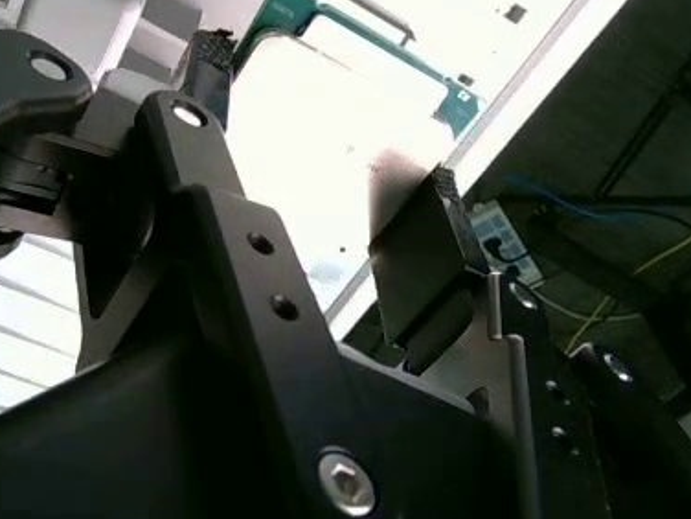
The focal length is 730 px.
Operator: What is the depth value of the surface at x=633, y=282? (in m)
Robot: 1.53 m
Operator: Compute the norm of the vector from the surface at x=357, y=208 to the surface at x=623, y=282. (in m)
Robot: 1.48 m
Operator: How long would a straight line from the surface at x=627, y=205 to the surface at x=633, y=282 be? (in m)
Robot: 0.31 m
